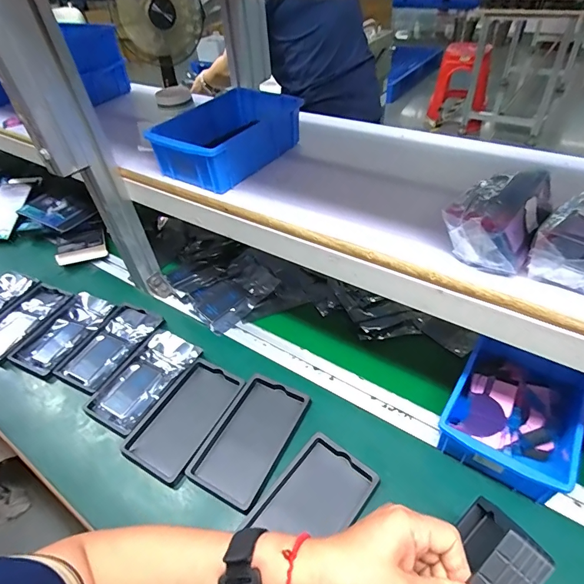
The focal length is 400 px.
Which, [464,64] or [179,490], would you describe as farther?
[464,64]

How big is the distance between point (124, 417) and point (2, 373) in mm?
243

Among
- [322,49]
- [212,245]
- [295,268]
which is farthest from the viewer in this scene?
[322,49]

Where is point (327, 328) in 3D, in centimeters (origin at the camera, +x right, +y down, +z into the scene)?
(5.7, 5.9, 63.8)

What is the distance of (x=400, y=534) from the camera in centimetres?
28.3

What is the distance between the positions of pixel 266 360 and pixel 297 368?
0.05 meters

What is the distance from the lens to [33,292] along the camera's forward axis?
729 mm

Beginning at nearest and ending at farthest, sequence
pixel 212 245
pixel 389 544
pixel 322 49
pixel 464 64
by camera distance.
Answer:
1. pixel 389 544
2. pixel 212 245
3. pixel 322 49
4. pixel 464 64

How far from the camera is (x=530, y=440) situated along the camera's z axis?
46.8cm

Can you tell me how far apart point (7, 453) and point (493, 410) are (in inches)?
46.15

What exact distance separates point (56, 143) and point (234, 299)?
0.34 metres

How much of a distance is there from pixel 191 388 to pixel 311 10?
96.4 centimetres

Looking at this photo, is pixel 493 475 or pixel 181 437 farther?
pixel 181 437

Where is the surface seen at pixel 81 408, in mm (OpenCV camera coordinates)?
(-295, 164, 559)

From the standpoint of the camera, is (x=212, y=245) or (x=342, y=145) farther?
(x=212, y=245)

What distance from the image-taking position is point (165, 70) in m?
1.84

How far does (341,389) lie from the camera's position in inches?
22.05

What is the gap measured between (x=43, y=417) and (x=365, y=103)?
3.734 ft

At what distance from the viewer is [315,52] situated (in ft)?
3.49

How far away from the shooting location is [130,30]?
2.04 metres

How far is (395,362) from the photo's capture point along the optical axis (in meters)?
0.60

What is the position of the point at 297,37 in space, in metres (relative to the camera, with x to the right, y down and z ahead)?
(0.013, -0.669, 1.049)

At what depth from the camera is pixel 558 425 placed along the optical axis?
0.49 metres
